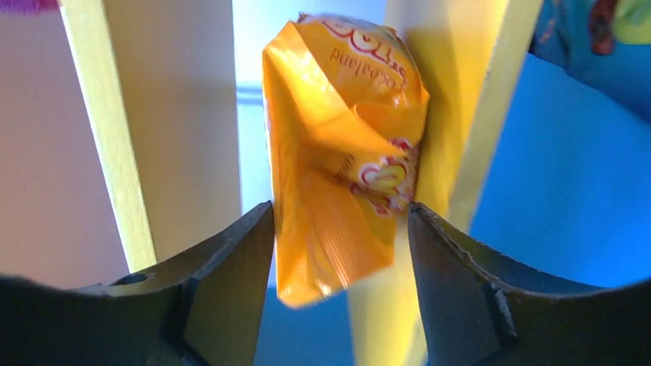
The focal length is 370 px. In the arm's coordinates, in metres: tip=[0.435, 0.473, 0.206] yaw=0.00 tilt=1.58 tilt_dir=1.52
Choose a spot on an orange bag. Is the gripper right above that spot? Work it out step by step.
Orange bag: at (339, 151)
Going straight down, the gripper lands at: (340, 210)
Gap right in the image ≈ 0.010 m
Gap up in the image ≈ 0.023 m
Image right, in the arm's axes = (cos(yaw), sin(yaw)) = (cos(0.00), sin(0.00)) = (1.000, 0.000)
Image up, in the arm's axes = (-sin(yaw), cos(yaw)) = (0.000, 1.000)
Move = gap right × image right + gap up × image up = 0.010 × (1.000, 0.000) + 0.023 × (0.000, 1.000) = (0.010, 0.023) m
Target = tip + move = (0.435, 0.473) + (0.010, 0.023) = (0.445, 0.496) m
Distance to move = √(0.010² + 0.023²) = 0.025 m
Lined up (within 0.02 m)? 0.025 ≥ 0.02, so no
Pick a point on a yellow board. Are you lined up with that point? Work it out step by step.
Yellow board: at (462, 91)
Going straight down, the gripper lands at: (340, 210)
Gap right in the image ≈ 0.041 m
Gap up in the image ≈ 0.031 m
Image right, in the arm's axes = (cos(yaw), sin(yaw)) = (cos(0.00), sin(0.00)) = (1.000, 0.000)
Image up, in the arm's axes = (-sin(yaw), cos(yaw)) = (0.000, 1.000)
Move = gap right × image right + gap up × image up = 0.041 × (1.000, 0.000) + 0.031 × (0.000, 1.000) = (0.041, 0.031) m
Target = tip + move = (0.435, 0.473) + (0.041, 0.031) = (0.476, 0.504) m
Distance to move = √(0.041² + 0.031²) = 0.051 m
Lined up (within 0.02 m)? 0.051 ≥ 0.02, so no
